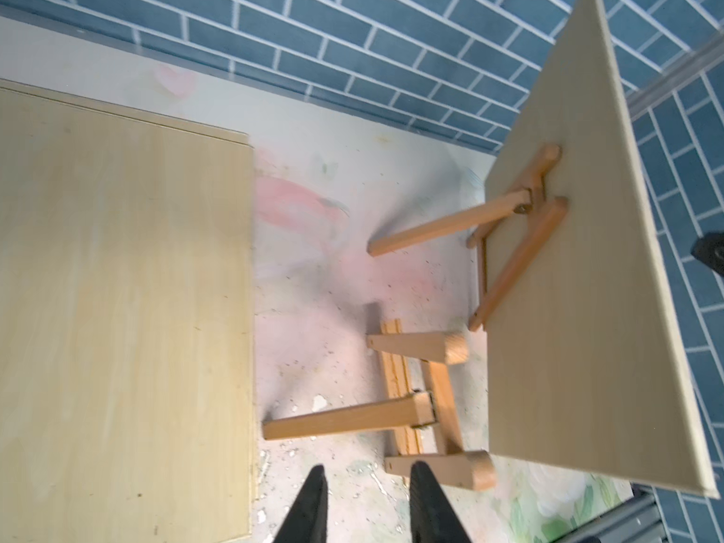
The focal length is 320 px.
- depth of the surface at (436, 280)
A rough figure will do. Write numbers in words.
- Fifty-five centimetres.
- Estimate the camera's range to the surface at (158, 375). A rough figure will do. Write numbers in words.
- Thirty-four centimetres.
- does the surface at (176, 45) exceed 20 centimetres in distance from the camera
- Yes.
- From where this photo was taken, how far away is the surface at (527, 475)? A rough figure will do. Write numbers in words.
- Fifty-one centimetres.
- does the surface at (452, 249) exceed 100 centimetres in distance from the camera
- No.
